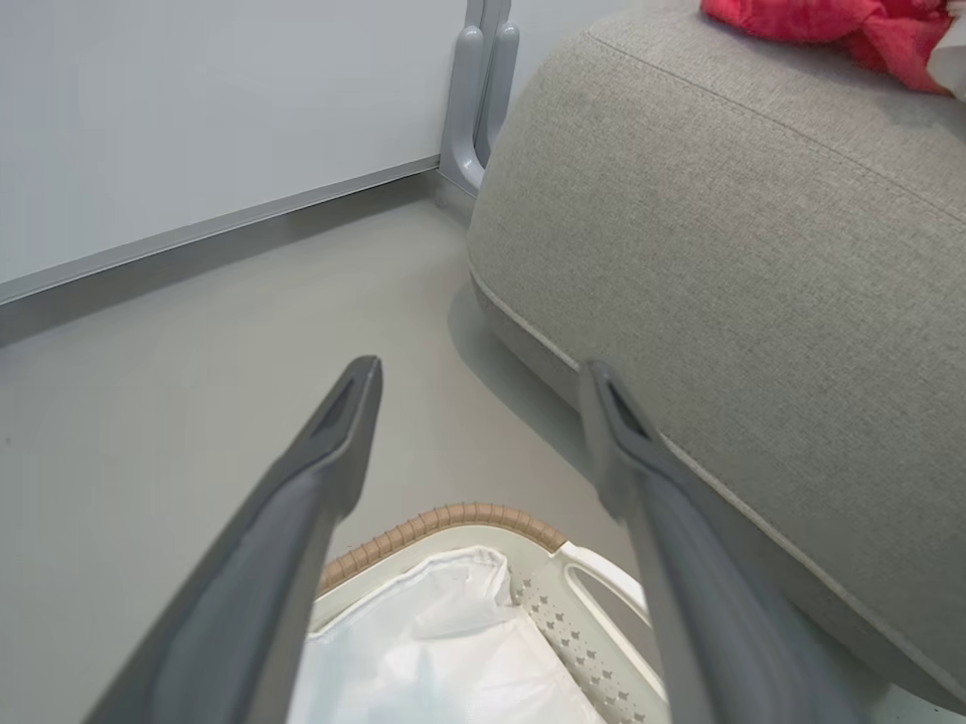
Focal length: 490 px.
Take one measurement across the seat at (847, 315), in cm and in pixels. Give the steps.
Actual size ≈ 28.7 cm
Edges: (764, 532), (932, 96)
Size in the image = √((932 - 764)² + (532 - 96)²) = 467 px
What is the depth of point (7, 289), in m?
0.397
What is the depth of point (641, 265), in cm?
32.3
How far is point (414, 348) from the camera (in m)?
0.529
